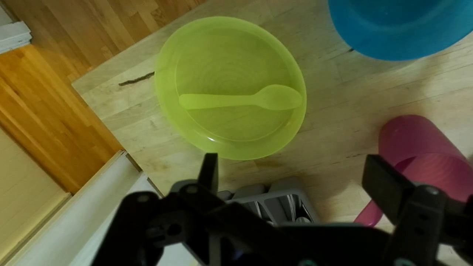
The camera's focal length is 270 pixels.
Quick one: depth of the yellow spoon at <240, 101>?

The depth is 32.9 cm.

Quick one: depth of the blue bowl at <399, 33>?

The depth is 24.9 cm.

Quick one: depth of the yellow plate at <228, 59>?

The depth is 31.3 cm.

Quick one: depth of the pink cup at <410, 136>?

The depth is 25.7 cm.

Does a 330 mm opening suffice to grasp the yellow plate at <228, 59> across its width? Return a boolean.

True

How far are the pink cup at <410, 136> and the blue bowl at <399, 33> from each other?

~9.6 cm

